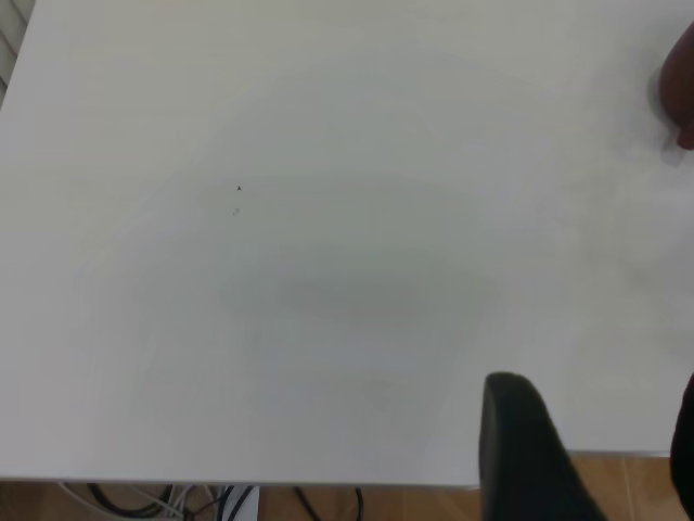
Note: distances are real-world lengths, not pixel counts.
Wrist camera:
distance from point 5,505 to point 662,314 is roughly 138 cm
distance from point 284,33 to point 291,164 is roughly 15 cm
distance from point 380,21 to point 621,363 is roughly 38 cm
